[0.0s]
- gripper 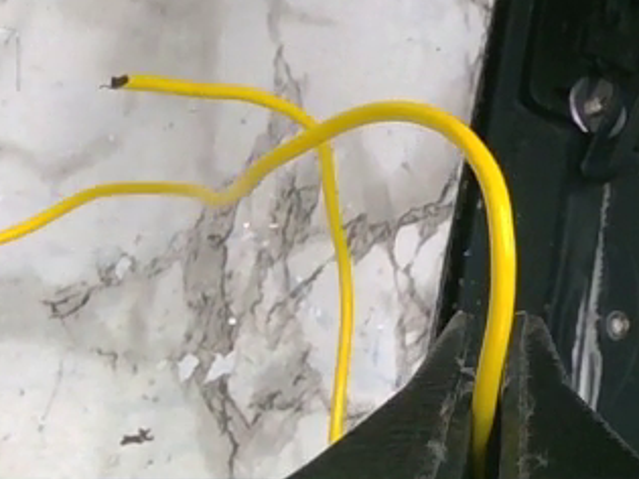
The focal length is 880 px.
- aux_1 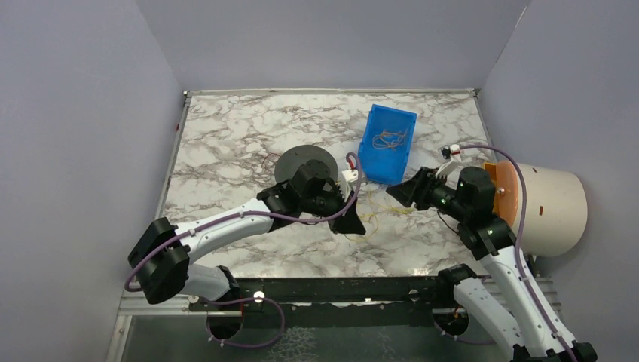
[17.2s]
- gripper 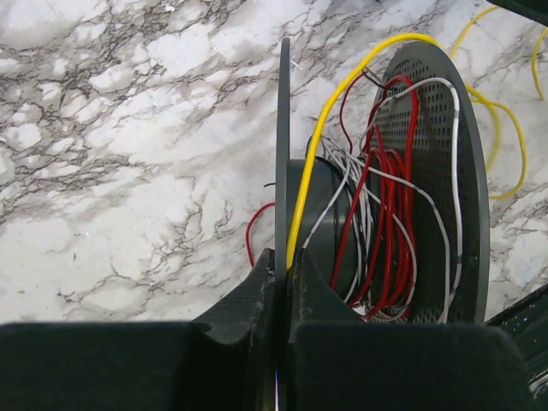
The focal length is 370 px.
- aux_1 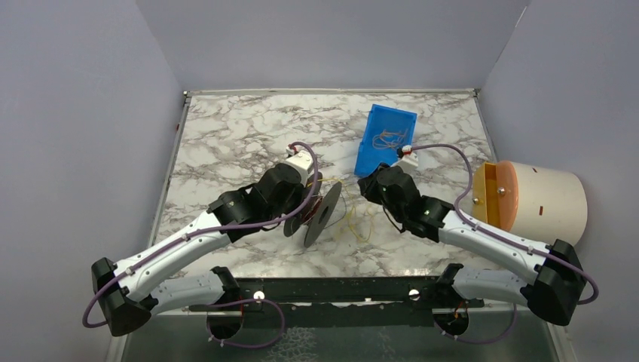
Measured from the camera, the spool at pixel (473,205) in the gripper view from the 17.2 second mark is 113 mm away.
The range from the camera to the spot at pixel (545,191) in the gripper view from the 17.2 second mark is 326 mm.
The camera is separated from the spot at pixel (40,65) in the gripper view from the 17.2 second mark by 355 mm.
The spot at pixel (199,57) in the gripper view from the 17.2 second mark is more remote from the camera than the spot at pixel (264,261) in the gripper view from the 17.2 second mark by 222 mm.
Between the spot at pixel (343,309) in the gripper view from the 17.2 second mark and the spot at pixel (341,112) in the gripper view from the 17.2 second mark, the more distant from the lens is the spot at pixel (341,112) in the gripper view from the 17.2 second mark.
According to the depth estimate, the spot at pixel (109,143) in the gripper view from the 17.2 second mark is 348 mm from the camera.
